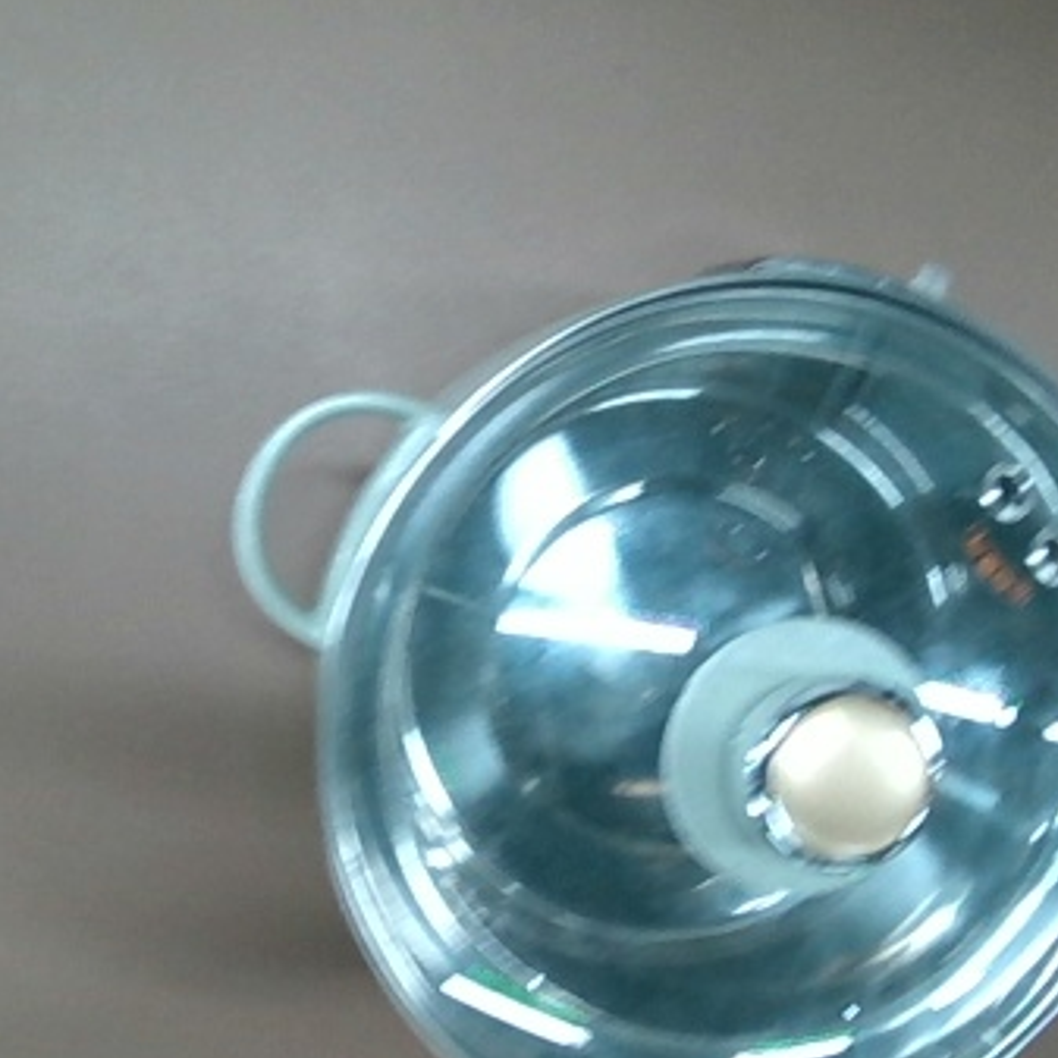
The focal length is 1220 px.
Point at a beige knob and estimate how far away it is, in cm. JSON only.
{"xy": [852, 761], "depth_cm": 27.2}
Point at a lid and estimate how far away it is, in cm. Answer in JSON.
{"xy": [755, 682], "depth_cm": 28.8}
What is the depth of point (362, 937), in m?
0.334
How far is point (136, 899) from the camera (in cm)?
47.1
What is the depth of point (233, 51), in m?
0.422
